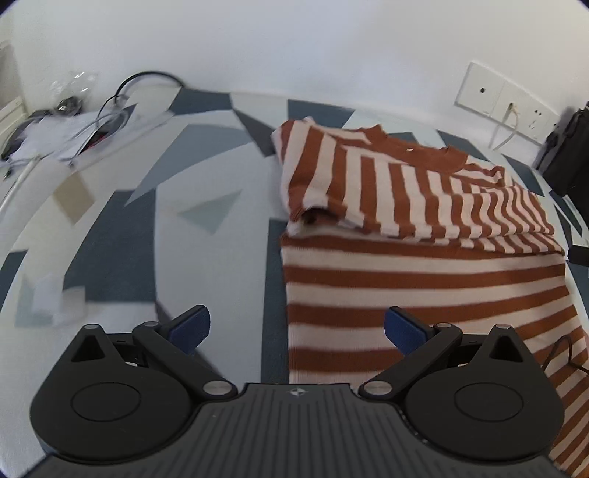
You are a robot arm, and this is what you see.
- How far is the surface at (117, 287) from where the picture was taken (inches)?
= 7.2
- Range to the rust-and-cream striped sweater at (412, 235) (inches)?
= 9.0
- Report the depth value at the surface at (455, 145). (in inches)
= 16.0
